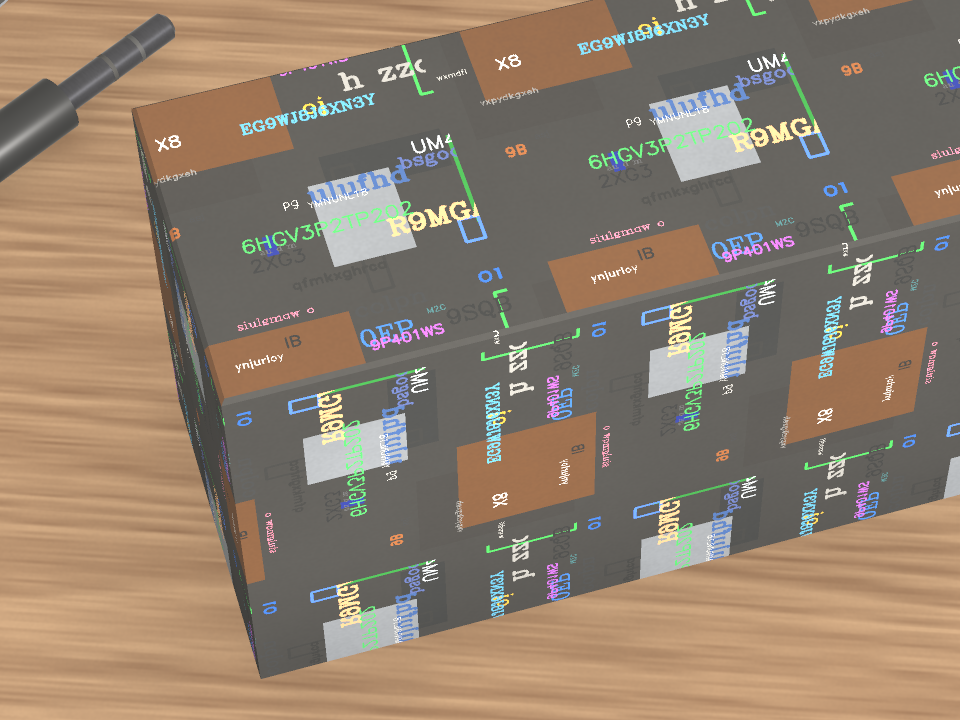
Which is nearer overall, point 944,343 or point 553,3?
point 944,343

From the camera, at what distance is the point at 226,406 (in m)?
0.54

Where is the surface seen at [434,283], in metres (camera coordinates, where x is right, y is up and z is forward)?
(-0.008, 0.013, 0.547)

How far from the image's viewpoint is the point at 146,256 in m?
0.67

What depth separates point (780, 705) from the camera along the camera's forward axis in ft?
1.98

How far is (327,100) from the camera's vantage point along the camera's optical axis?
1.868ft

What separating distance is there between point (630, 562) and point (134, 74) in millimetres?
161

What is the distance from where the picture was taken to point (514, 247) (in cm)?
55.1

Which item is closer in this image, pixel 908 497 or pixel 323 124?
pixel 323 124

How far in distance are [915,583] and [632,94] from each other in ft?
0.38

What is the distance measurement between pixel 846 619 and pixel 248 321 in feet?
0.46

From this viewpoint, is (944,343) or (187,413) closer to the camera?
(944,343)

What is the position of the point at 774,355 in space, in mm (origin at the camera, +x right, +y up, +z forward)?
(51, 1, 570)

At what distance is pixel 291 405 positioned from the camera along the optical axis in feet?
1.77

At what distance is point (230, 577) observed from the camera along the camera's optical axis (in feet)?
2.04

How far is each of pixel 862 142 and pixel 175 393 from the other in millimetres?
157

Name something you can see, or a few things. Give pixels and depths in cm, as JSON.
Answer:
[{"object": "plug", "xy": [61, 102], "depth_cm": 67.4}]

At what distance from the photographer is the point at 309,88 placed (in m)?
0.57
